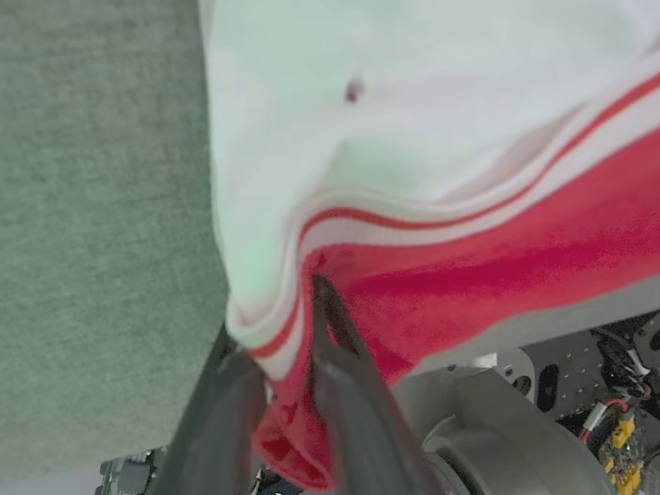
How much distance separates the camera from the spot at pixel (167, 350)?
4.4 inches.
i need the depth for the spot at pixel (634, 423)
23.6 inches.
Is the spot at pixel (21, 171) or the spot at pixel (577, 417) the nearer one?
The spot at pixel (21, 171).
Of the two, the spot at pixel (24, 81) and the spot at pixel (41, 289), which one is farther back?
The spot at pixel (41, 289).
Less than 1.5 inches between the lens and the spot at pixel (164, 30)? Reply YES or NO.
NO.
